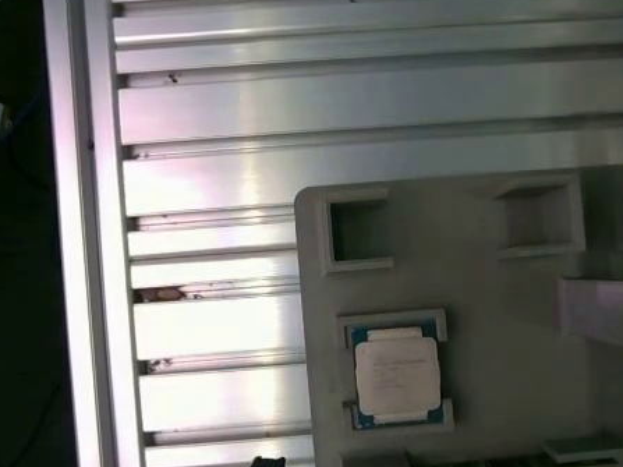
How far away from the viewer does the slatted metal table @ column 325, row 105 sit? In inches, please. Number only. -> 12.2
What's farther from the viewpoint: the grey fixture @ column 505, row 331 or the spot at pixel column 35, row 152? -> spot at pixel column 35, row 152
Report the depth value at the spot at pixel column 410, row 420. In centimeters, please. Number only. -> 28.1
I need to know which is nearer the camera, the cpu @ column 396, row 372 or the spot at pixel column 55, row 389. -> cpu @ column 396, row 372
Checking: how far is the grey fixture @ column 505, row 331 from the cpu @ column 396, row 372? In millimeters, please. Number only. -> 66
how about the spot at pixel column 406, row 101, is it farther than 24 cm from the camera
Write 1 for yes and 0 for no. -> 1
